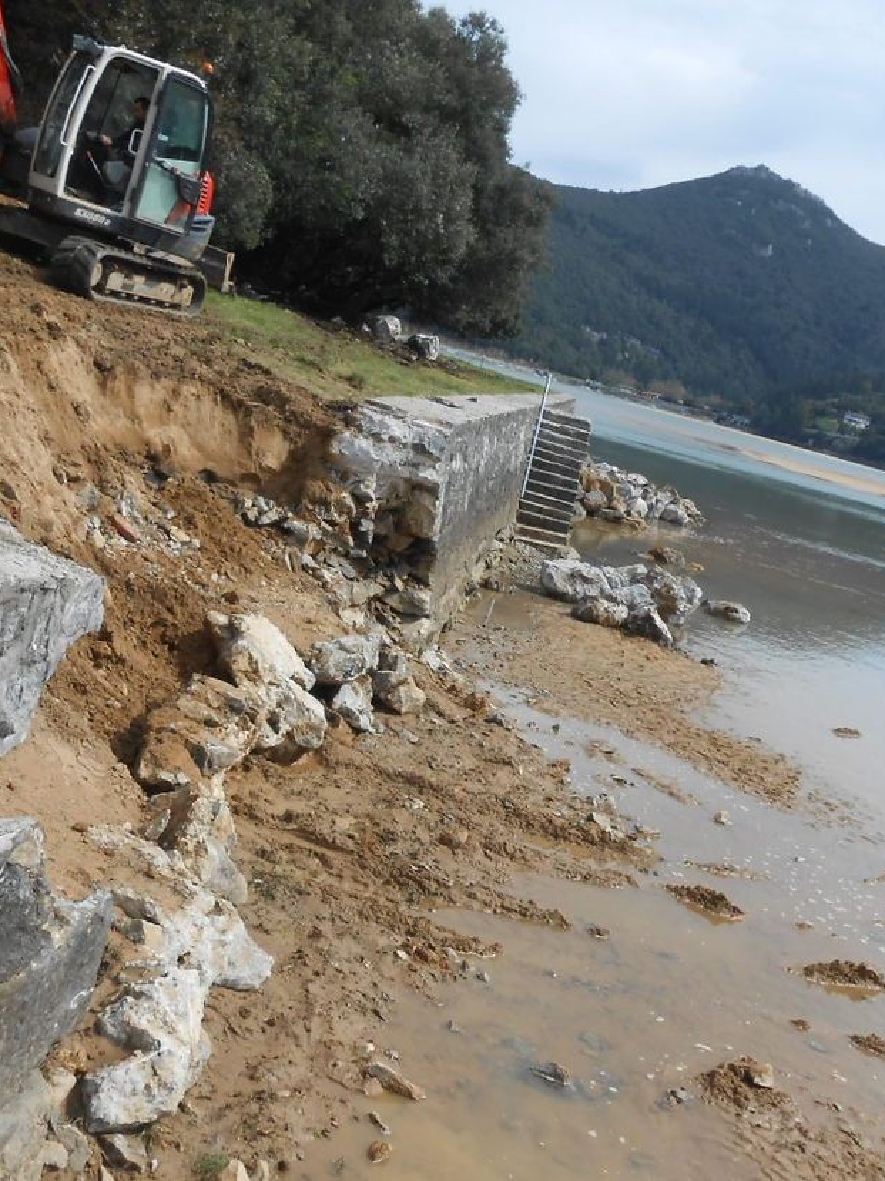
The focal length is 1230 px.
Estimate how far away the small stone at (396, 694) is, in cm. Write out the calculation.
Endpoints: (374, 694), (426, 694)
True size: about 35.5 cm
Size in the image = 426 - 374 = 52 px
Depth = focal length * true size / size in the image = 1230 * 35.5 / 52 = 839.7 cm
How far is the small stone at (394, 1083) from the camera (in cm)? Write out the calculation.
Endpoints: (368, 1062), (420, 1100)
True size: about 25.0 cm
Size in the image = sqrt((420 - 368)^2 + (1100 - 1062)^2) = 64 px
Depth = focal length * true size / size in the image = 1230 * 25.0 / 64 = 480.5 cm
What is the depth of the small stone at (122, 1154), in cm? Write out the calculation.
Endpoints: (97, 1142), (153, 1160)
True size: about 18.6 cm
Size in the image = sqrt((153 - 97)^2 + (1160 - 1142)^2) = 59 px
Depth = focal length * true size / size in the image = 1230 * 18.6 / 59 = 387.8 cm
